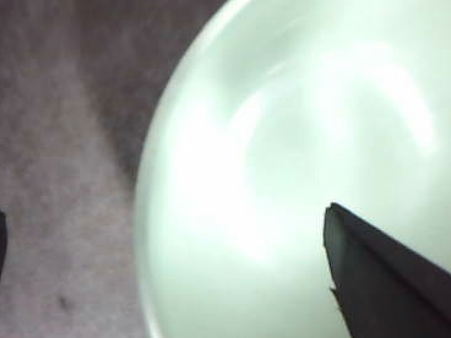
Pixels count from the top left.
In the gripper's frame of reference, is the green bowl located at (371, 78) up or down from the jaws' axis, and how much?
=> Up 0.014 m.
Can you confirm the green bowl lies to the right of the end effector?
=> Yes.
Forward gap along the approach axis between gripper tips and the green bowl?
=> 0.057 m.
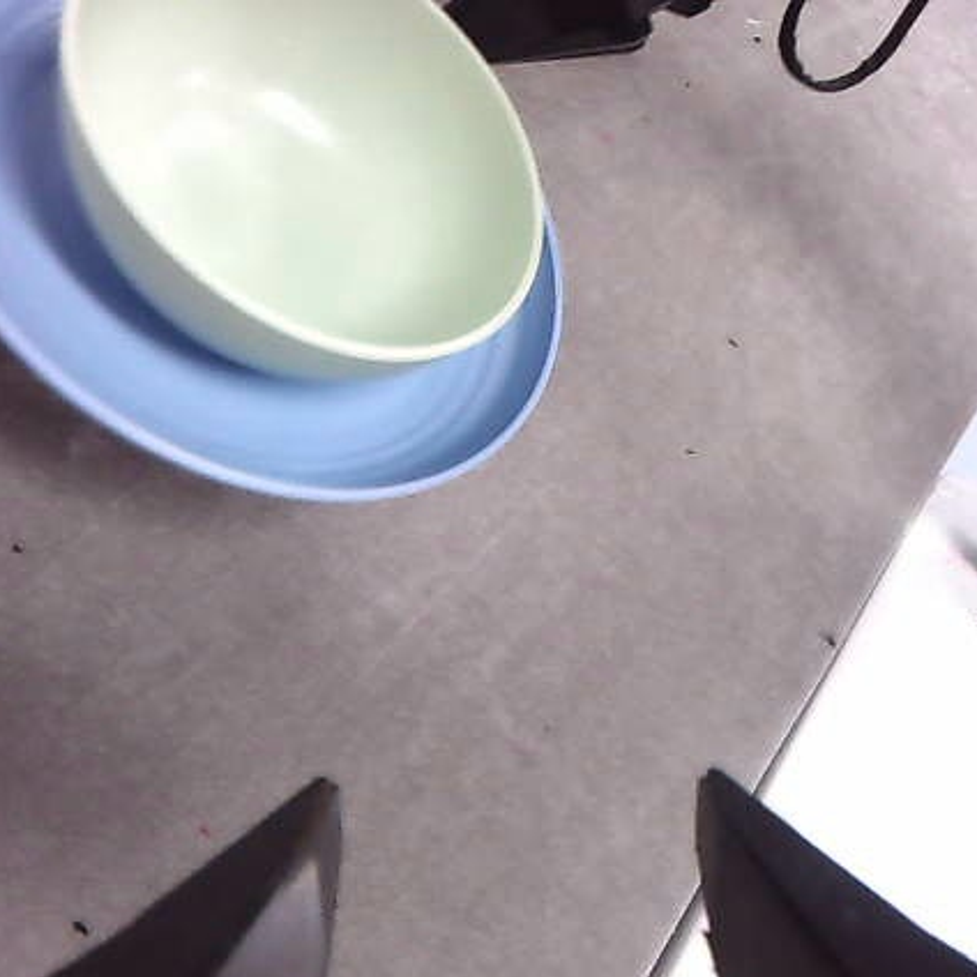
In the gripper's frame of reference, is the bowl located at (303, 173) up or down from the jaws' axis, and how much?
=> Up 0.067 m.
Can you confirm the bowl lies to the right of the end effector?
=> No.
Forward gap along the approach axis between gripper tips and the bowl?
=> 0.298 m.
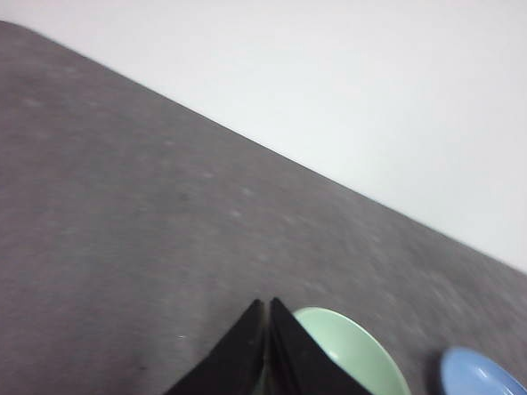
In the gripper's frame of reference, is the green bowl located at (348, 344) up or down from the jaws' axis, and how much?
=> Down 0.194 m.
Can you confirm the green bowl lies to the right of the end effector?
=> Yes.
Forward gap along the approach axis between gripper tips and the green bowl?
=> 0.229 m.
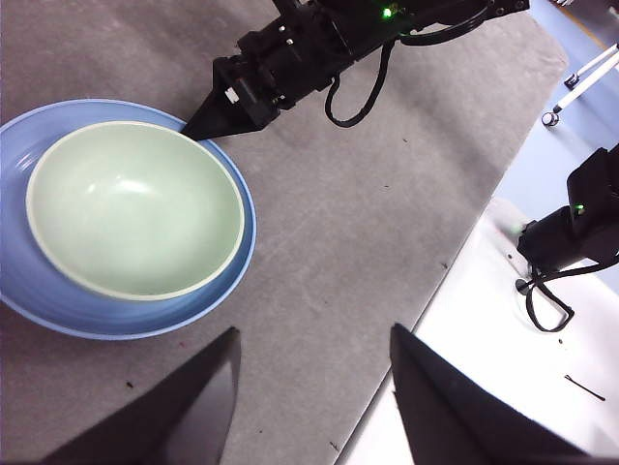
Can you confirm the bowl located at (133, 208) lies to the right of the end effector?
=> No.
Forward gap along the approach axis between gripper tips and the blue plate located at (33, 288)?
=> 0.140 m.
